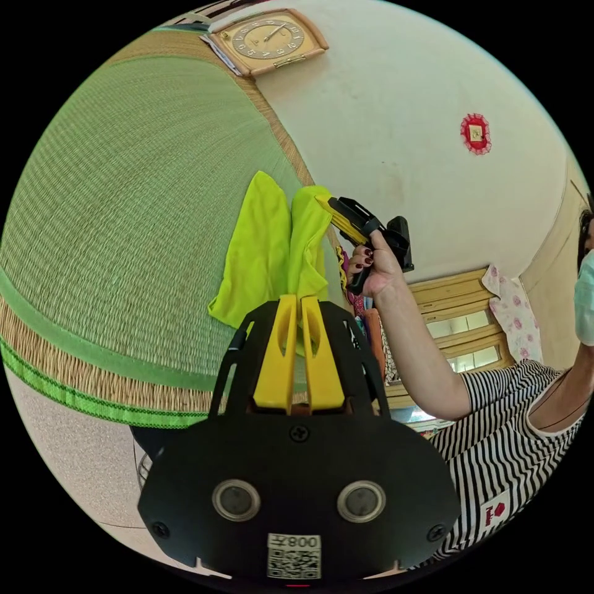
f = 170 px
Q1. farther from camera: the spot at pixel 203,351 or the spot at pixel 322,161?
A1. The spot at pixel 322,161

Q2. What's the distance to the spot at pixel 425,230 from the camera position? Roughly is fine.
A2. 122 cm

Q3. Please tell me whether the spot at pixel 262,175 or the spot at pixel 383,205 is farther from the camera.
A3. The spot at pixel 383,205

Q4. Would the spot at pixel 185,391 be more than 7 cm from the camera in this shot?
A4. Yep

Q5. Compute the depth of the spot at pixel 170,375 in camera coordinates. Roughly is fine.
A5. 14 cm

Q6. Work out how far the spot at pixel 262,175 is from the spot at pixel 383,205. Roughly is fine.
A6. 107 cm

